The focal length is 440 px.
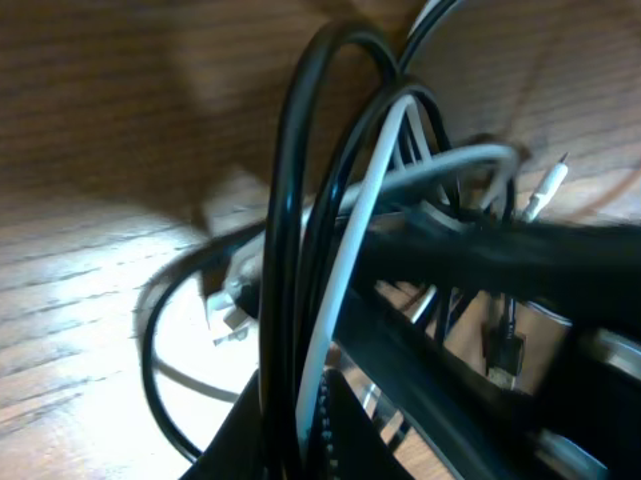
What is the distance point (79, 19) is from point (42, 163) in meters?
0.04

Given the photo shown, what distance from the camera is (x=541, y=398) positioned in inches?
3.36

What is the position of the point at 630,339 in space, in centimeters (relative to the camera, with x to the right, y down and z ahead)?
(5.0, 1.6, 7.1)

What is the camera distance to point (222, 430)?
0.07 meters

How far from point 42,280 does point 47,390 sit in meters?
0.04

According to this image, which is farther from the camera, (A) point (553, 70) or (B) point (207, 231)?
(A) point (553, 70)

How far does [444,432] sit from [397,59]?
0.350 ft

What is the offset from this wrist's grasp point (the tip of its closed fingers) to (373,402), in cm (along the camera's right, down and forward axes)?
(2.7, 3.3, 8.4)

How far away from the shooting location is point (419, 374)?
89 millimetres

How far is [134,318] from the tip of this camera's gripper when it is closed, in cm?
6.1

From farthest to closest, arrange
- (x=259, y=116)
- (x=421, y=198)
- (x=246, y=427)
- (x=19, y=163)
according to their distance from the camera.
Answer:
(x=421, y=198)
(x=259, y=116)
(x=19, y=163)
(x=246, y=427)

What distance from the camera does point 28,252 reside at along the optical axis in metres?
0.11

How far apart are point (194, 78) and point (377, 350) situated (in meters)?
0.08

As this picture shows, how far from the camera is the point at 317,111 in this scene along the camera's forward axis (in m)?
0.13

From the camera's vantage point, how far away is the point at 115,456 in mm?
142

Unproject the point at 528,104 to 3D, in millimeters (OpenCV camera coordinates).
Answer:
(78, -51, 166)

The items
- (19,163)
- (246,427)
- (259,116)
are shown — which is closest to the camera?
(246,427)

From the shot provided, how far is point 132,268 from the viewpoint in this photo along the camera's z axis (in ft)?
0.40

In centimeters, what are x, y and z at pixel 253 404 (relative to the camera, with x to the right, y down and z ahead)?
(-1.2, 2.8, 7.4)

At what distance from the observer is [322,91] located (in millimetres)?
129

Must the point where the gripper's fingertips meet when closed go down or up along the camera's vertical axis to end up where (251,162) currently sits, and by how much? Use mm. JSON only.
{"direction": "up", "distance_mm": 57}

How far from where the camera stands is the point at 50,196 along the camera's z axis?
0.352ft

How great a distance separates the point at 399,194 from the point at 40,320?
11.2 cm

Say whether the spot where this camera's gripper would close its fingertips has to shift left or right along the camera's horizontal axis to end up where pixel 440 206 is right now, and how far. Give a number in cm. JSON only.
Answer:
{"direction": "right", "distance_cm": 4.7}

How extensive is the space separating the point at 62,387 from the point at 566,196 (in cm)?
20.8

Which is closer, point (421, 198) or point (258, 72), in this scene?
point (258, 72)

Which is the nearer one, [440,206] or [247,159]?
[247,159]
